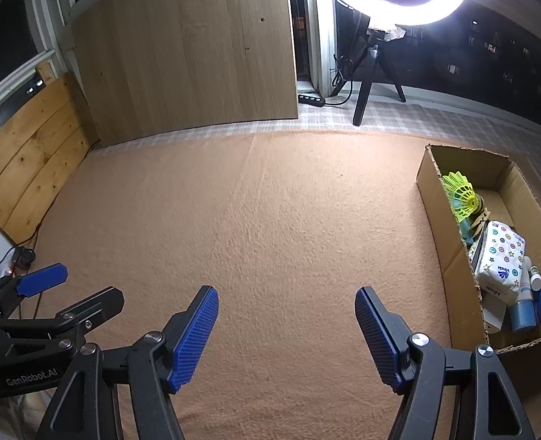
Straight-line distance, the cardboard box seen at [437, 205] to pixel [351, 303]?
Around 0.165 meters.
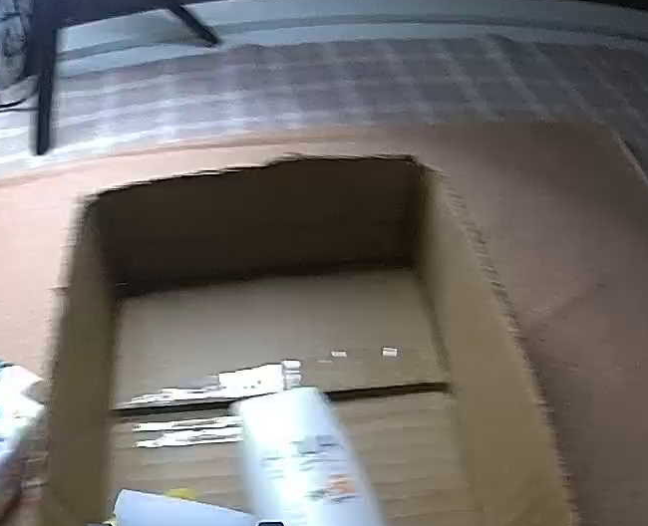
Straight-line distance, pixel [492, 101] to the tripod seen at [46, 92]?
Around 0.336 meters.
